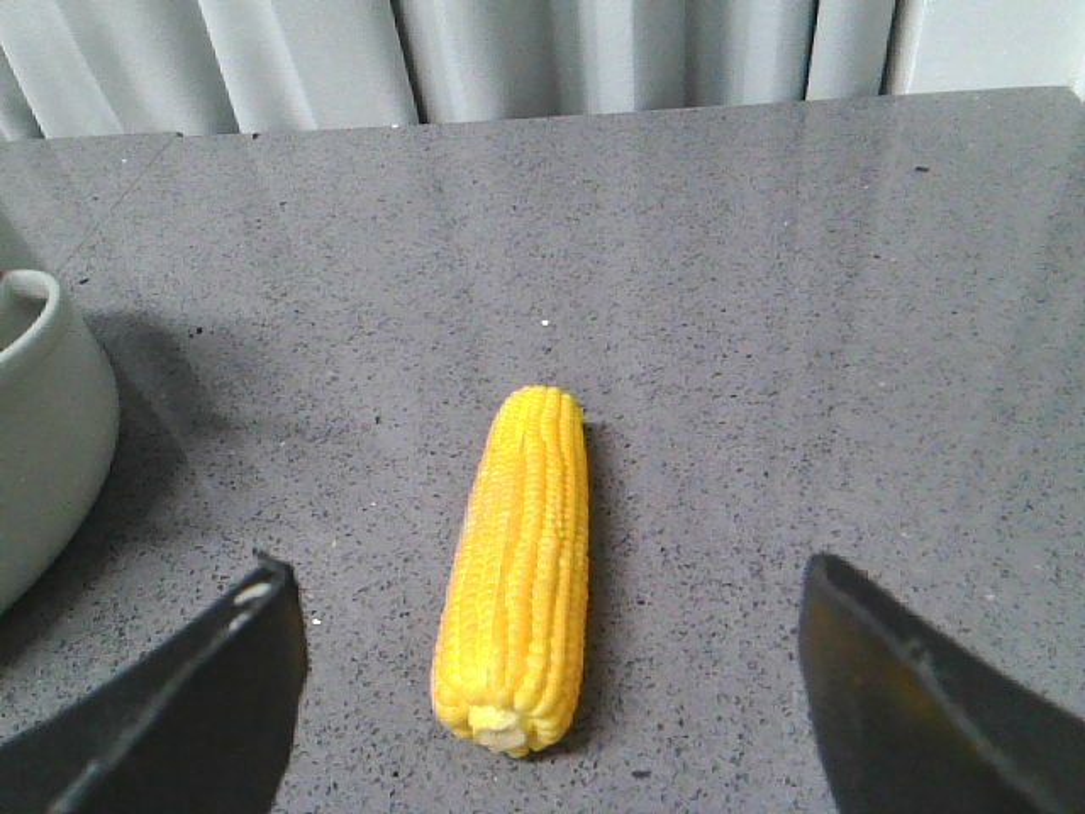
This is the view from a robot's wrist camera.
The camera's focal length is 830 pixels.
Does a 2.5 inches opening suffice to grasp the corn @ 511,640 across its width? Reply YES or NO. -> YES.
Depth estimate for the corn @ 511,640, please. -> Depth: 27.3 centimeters.
